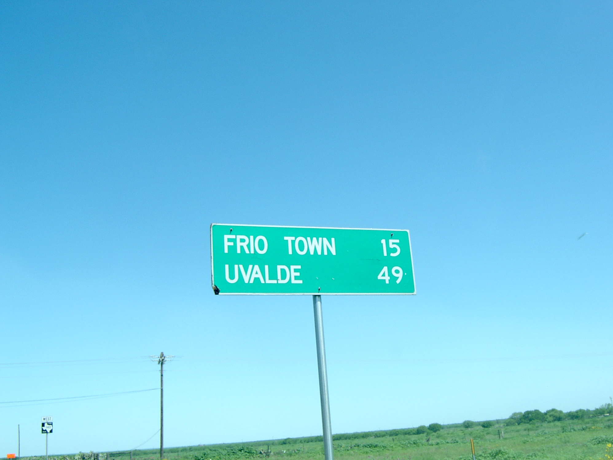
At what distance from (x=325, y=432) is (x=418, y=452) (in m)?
43.7

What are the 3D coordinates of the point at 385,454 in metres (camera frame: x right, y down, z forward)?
(6.97, 19.73, 44.97)

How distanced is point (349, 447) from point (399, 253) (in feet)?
205

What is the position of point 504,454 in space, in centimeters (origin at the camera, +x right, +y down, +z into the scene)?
(1137, 1285, 2934)

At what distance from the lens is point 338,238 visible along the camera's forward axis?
4818 millimetres

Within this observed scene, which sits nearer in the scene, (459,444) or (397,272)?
(397,272)

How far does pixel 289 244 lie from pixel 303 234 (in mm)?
174

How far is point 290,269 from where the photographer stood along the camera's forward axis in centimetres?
456

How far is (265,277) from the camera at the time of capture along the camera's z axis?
444cm

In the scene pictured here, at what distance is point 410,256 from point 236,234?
170 centimetres

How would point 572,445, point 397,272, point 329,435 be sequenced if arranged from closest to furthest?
point 329,435 < point 397,272 < point 572,445

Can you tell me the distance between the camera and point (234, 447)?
6986 cm

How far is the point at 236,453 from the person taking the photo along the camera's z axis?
182 ft

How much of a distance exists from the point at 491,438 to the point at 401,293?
192 ft

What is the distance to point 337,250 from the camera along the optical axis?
478cm

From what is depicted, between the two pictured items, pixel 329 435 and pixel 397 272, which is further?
pixel 397 272

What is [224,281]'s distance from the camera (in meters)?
4.29

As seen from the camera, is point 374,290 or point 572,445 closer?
point 374,290

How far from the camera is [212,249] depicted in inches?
171

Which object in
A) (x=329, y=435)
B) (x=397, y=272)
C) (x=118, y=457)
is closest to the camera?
(x=329, y=435)

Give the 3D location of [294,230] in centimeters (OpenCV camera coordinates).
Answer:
(-11, 1, 468)

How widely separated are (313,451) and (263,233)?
58313 millimetres

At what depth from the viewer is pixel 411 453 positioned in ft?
139
